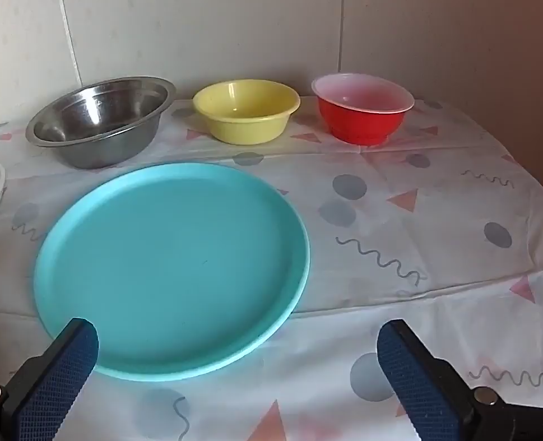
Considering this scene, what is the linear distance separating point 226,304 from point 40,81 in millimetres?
457

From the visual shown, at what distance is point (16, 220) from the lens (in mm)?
265

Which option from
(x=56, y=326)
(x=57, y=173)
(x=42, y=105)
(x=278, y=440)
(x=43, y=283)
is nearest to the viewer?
(x=278, y=440)

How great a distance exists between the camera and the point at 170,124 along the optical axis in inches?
15.68

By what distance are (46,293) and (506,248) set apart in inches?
14.65

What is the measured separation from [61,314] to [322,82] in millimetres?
352

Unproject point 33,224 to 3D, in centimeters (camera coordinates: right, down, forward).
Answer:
(-21.6, 0.4, 26.1)

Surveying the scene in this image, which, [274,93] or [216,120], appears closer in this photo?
[216,120]

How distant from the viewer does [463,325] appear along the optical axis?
7.91 inches

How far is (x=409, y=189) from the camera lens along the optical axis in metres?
0.30

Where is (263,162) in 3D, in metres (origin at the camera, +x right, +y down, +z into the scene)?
(-0.007, -0.056, 0.330)

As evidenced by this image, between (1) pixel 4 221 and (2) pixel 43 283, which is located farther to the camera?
(1) pixel 4 221

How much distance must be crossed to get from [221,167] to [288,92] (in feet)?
0.46

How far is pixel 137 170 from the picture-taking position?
299mm

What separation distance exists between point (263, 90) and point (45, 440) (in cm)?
40.0

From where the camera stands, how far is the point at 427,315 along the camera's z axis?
8.20 inches

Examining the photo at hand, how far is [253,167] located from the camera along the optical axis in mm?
323

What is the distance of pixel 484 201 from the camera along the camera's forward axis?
0.972 ft

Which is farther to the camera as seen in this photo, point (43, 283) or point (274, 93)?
point (274, 93)

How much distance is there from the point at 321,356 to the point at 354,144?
0.813 feet

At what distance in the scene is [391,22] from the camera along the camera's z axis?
445mm

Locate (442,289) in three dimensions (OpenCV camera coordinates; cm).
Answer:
(12.4, 4.9, 22.4)

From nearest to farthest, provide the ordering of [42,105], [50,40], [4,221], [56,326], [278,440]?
[278,440] < [56,326] < [4,221] < [50,40] < [42,105]
